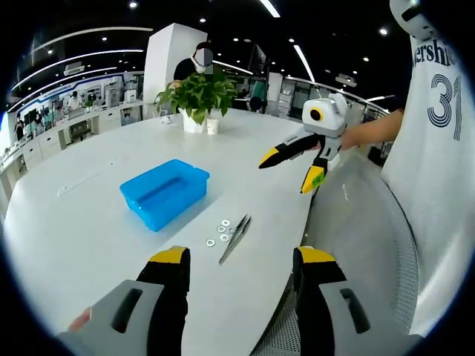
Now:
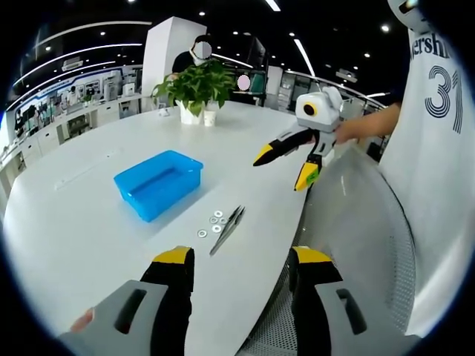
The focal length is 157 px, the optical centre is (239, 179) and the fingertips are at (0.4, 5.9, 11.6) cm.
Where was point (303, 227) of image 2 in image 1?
[308, 233]
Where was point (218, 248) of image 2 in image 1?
[227, 257]
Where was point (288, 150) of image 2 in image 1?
[293, 155]
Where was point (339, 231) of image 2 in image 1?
[344, 238]
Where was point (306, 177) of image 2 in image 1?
[312, 180]
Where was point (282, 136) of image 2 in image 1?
[288, 140]
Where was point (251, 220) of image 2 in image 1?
[257, 229]
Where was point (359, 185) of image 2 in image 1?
[362, 191]
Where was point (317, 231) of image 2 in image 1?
[322, 238]
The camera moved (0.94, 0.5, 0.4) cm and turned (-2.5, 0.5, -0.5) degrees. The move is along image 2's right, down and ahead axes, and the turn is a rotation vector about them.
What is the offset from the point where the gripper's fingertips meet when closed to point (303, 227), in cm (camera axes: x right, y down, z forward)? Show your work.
Match in image 1: (308, 233)
Lens distortion: too large to triangulate
Depth by eye ≈ 28.8 cm
Right of the camera ≈ 13.0 cm
Down from the camera ≈ 9.7 cm
From the fingertips = (right, down, depth) - fingertips = (13.0, 9.7, 28.8) - (0.4, 5.9, 11.6) = (12.6, 3.8, 17.2) cm
Between the fingers? no
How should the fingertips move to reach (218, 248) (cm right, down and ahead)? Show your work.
Match in image 1: (227, 257)
Lens distortion: small
Without the rotation = (227, 257) rotated by (2.5, -0.5, 0.5) degrees = (225, 249)
Parallax in x = 225 - 218 = 7 px, too small to triangulate
Depth by eye ≈ 22.6 cm
Right of the camera ≈ -3.2 cm
Down from the camera ≈ 10.8 cm
From the fingertips = (right, down, depth) - fingertips = (-3.2, 10.8, 22.6) - (0.4, 5.9, 11.6) = (-3.6, 4.9, 11.0) cm
Between the fingers? no
